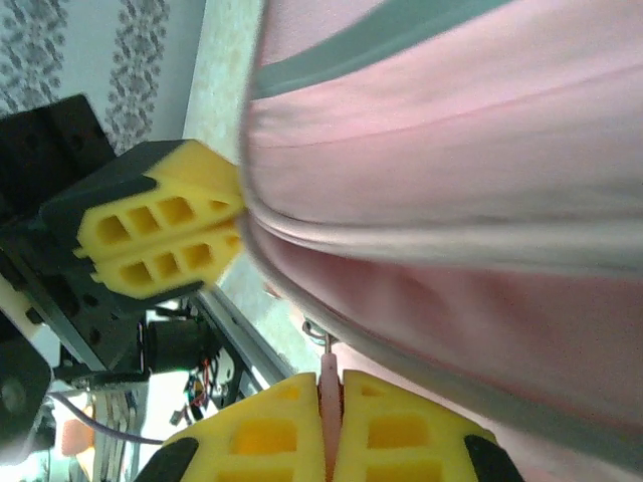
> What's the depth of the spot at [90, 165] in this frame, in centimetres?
17 centimetres
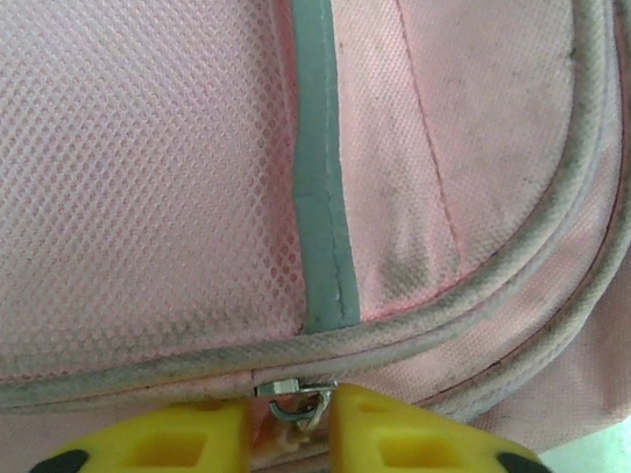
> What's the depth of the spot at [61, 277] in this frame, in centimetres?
7 centimetres
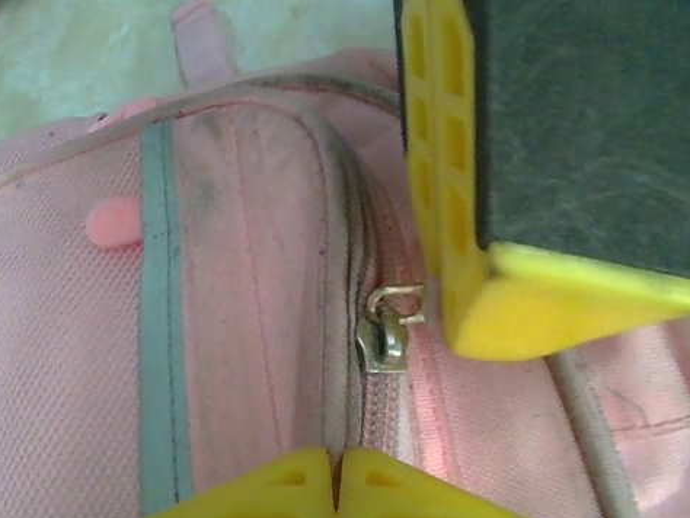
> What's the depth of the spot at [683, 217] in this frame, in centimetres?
7 centimetres
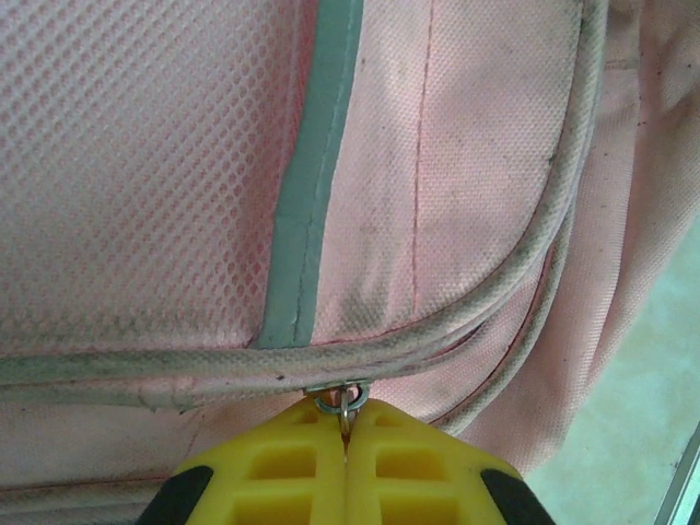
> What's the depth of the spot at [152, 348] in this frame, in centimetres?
7 centimetres
